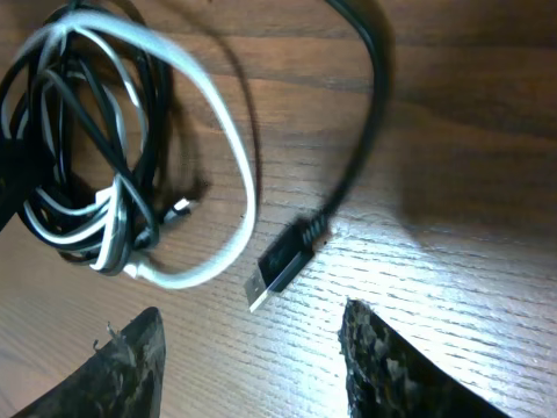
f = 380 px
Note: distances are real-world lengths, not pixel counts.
Input: Give an estimate of the distance between the spot at pixel x=304, y=345 and the spot at pixel x=313, y=182.
Output: 6.4 centimetres.
Input: Which one is more distant from the lens: the spot at pixel x=258, y=152 or the spot at pixel x=125, y=251?
Output: The spot at pixel x=125, y=251.
Input: how far between the spot at pixel x=125, y=251 and the spot at pixel x=125, y=48
Output: 9.1 centimetres.
Input: Is the separation between the spot at pixel x=313, y=182 and the camera under 21 centimetres? Yes or no?
Output: Yes.
Input: If you measured from the camera, would the spot at pixel x=304, y=345 or the spot at pixel x=50, y=346 be closer?
Output: The spot at pixel x=304, y=345.
Input: Work out how far the spot at pixel x=303, y=304 is from the camera's viewpoint.
Output: 14.5 centimetres.
